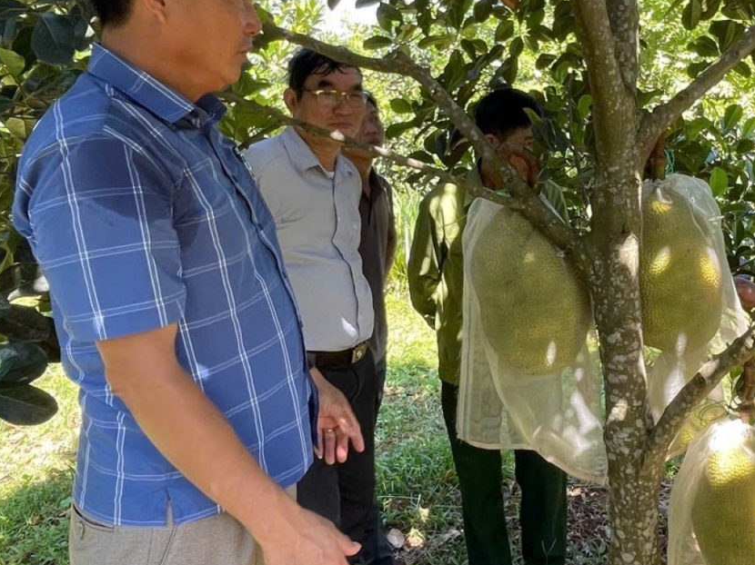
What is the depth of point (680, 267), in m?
1.328
